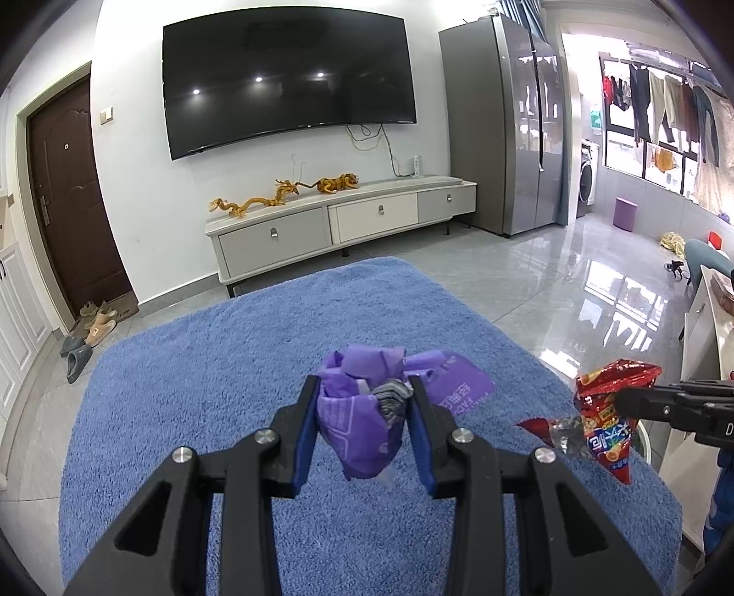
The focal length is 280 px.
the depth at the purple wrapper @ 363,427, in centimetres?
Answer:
9.1
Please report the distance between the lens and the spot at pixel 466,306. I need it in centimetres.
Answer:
37.1
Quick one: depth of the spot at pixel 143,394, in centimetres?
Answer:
26.9
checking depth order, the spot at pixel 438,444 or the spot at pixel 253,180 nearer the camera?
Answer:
spot at pixel 438,444
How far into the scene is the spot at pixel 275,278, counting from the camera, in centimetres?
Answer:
157.9
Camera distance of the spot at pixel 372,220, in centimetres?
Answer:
162.5
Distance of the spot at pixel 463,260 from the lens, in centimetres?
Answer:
162.8
